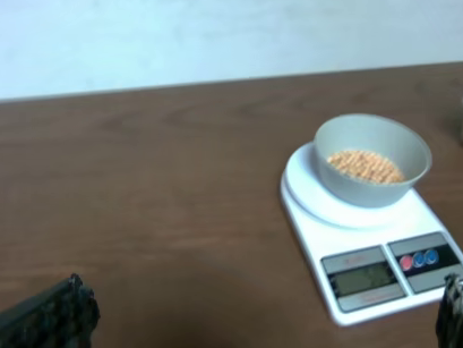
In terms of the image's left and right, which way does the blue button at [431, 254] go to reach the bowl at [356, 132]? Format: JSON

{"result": "left"}

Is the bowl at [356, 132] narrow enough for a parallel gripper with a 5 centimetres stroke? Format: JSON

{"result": false}

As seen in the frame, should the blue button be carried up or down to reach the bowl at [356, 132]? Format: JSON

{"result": "up"}

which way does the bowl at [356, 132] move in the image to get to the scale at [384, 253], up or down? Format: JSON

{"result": "down"}

